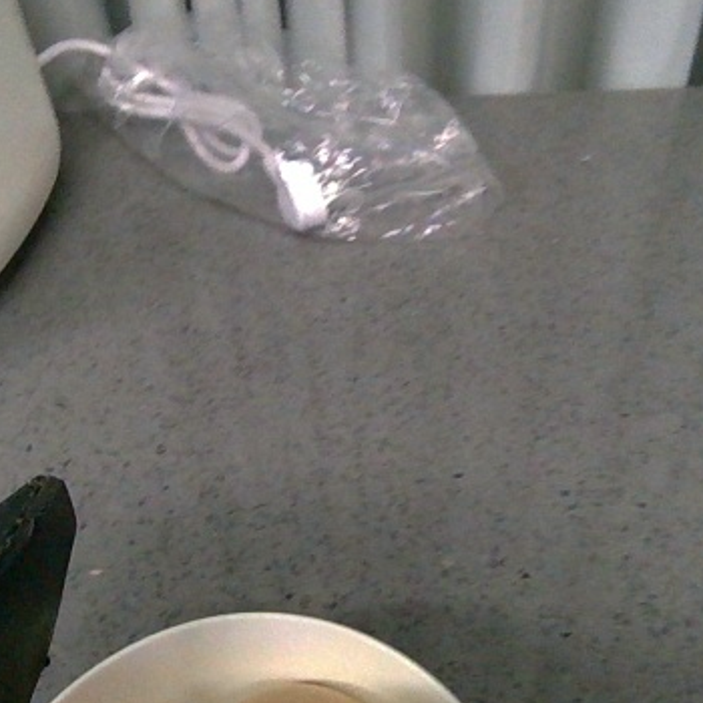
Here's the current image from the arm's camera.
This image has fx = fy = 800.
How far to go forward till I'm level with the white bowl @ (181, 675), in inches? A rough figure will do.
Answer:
2 in
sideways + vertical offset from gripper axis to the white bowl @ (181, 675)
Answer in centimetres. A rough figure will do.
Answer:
4 cm to the left, 10 cm down
